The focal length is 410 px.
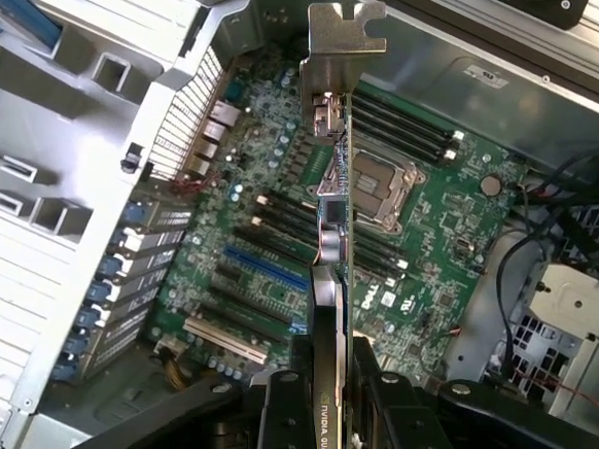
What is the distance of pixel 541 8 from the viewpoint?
1.377 feet

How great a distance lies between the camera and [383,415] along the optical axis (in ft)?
0.31

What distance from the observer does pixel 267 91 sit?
0.40m

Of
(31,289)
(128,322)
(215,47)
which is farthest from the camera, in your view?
(31,289)

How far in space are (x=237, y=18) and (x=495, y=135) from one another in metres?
0.26

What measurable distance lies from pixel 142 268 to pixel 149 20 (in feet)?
0.87

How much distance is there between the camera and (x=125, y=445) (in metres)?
0.08

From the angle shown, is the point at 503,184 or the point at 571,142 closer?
the point at 571,142

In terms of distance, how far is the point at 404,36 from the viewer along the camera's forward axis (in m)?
0.28

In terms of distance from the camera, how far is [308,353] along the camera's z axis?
13.9cm

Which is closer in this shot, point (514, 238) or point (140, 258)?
point (140, 258)

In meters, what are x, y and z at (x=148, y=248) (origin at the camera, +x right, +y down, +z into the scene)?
(-0.119, 0.019, 0.321)

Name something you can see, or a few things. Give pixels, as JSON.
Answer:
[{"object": "gpu", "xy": [331, 220]}]

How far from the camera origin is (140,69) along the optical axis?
41.1cm

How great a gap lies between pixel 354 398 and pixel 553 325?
26.9cm

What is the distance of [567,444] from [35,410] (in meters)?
0.29

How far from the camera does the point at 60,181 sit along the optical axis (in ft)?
1.37

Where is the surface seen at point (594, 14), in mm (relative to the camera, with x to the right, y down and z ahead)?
(307, -218, 418)
